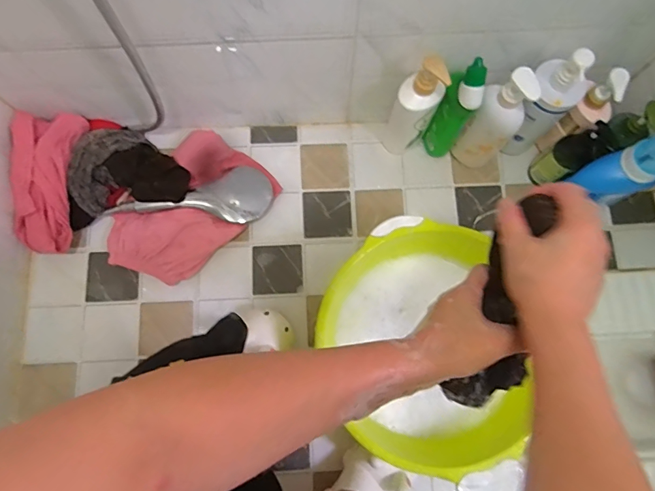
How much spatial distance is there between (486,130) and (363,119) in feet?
0.774

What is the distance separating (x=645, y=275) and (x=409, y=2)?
0.682 metres

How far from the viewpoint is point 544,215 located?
1.172 feet

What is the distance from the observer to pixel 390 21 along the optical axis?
24.29 inches

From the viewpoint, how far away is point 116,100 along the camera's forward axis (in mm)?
806

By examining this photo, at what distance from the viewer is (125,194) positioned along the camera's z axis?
0.813 m

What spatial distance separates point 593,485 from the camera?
236 millimetres

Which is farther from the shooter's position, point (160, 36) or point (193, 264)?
point (193, 264)

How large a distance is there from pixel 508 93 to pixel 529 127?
0.137 meters

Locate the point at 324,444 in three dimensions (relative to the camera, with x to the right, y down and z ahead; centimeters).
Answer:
(-0.5, 35.0, 76.3)

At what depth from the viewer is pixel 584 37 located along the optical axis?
67.8cm

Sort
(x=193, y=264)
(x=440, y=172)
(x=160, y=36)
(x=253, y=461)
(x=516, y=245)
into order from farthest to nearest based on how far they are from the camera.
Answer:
(x=440, y=172) > (x=193, y=264) > (x=160, y=36) > (x=516, y=245) > (x=253, y=461)

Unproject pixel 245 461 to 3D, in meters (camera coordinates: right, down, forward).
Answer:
(-0.054, 0.142, 0.287)

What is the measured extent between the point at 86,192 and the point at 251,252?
1.019ft

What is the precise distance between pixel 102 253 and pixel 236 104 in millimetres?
380

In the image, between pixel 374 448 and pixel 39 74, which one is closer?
pixel 374 448

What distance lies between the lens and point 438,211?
33.55 inches

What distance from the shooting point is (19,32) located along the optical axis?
0.618m

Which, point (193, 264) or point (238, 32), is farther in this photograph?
point (193, 264)

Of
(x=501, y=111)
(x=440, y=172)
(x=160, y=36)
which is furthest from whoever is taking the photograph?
(x=440, y=172)

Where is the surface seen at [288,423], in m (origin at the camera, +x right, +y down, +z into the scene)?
(-0.026, 0.119, 0.291)

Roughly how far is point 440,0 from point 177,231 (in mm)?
564

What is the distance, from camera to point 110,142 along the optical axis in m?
0.781
